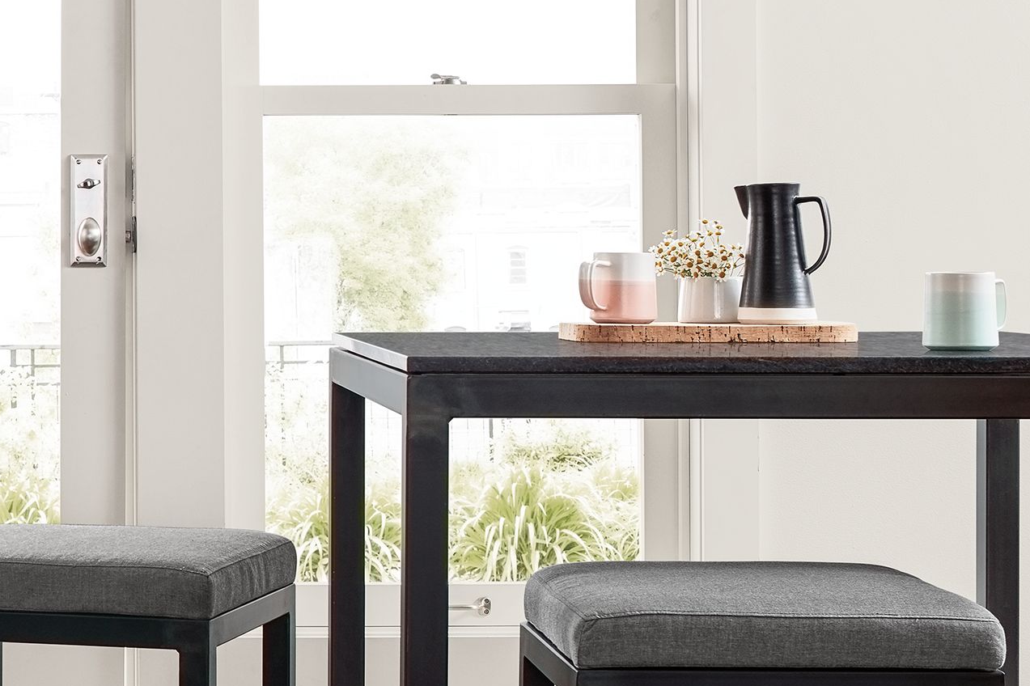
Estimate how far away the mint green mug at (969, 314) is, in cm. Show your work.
Edge pixels: (924, 309), (1005, 309)
Real size ≈ 10.1 cm
Size in the image = 1005 - 924 = 81 px
Focal length ≈ 2120 px
Depth = focal length * real size / size in the image = 2120 * 10.1 / 81 = 264.3 cm
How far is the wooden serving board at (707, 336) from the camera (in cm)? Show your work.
Edge pixels: (559, 335), (858, 335)
Real size ≈ 39.7 cm
Size in the image = 858 - 559 = 299 px
Depth = focal length * real size / size in the image = 2120 * 39.7 / 299 = 281.5 cm
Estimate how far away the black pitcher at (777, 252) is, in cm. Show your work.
Edge pixels: (783, 182), (783, 320)
Real size ≈ 19.1 cm
Size in the image = 320 - 182 = 138 px
Depth = focal length * real size / size in the image = 2120 * 19.1 / 138 = 293.4 cm
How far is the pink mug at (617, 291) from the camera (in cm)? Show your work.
Edge pixels: (578, 287), (655, 287)
Real size ≈ 10.6 cm
Size in the image = 655 - 578 = 77 px
Depth = focal length * real size / size in the image = 2120 * 10.6 / 77 = 291.8 cm
